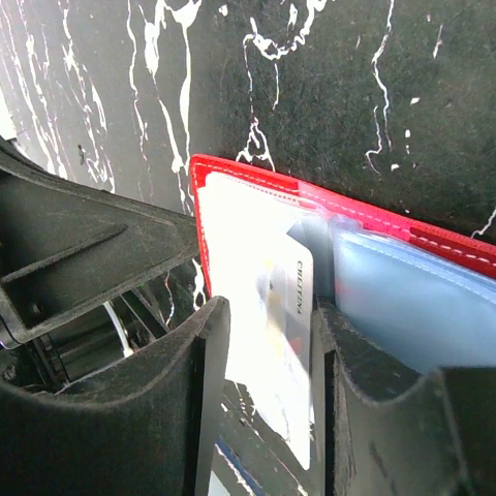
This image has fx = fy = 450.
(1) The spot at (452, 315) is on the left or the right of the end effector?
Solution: Going by the photo, right.
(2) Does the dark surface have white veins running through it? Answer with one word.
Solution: Yes
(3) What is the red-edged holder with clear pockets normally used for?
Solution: Holding cards
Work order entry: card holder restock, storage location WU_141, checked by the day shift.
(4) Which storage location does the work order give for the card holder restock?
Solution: WU_141
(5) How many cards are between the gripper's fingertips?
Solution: There is one card between the fingertips.
